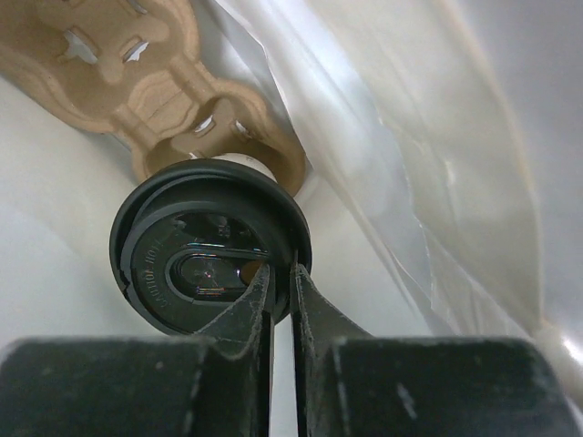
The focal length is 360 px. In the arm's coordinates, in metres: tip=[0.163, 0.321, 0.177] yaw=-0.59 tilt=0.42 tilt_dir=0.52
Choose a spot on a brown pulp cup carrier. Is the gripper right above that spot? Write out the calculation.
Brown pulp cup carrier: pixel (112, 66)
Spot straight below the gripper: (246, 152)
Gap right in the image ≈ -0.084 m
Gap up in the image ≈ 0.070 m
Image right, in the arm's axes = (cos(yaw), sin(yaw)) = (cos(-0.59), sin(-0.59)) = (0.831, -0.556)
Image up, in the arm's axes = (-sin(yaw), cos(yaw)) = (0.556, 0.831)
Move = gap right × image right + gap up × image up = -0.084 × (0.831, -0.556) + 0.070 × (0.556, 0.831) = (-0.031, 0.105) m
Goal = tip + move = (0.163, 0.321) + (-0.031, 0.105) = (0.132, 0.426) m
Length of the move = √((-0.031)² + 0.105²) = 0.109 m
Lined up (within 0.02 m)? 0.109 ≥ 0.02, so no
